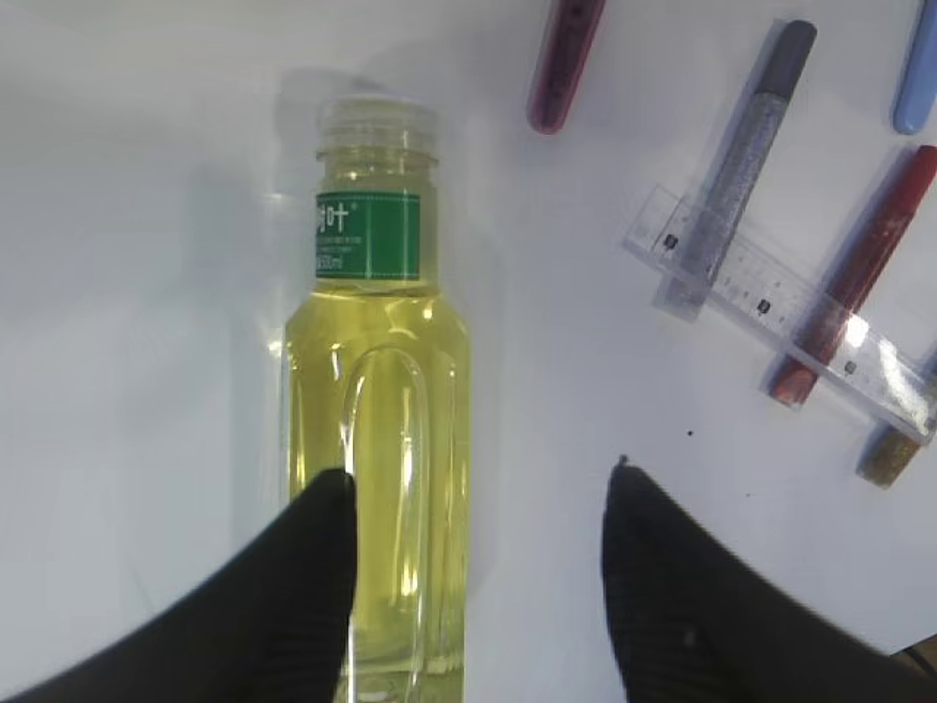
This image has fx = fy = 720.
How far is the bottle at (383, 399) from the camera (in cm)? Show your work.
Physical size ≈ 6.4 cm
Endpoints: (284, 399), (470, 399)
Size in the image = 470 - 284 = 186 px
Depth = focal length · physical size / size in the image = 720 · 6.4 / 186 = 24.8 cm
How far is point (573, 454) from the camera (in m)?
0.299
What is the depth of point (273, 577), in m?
0.084
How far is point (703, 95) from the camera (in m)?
0.299
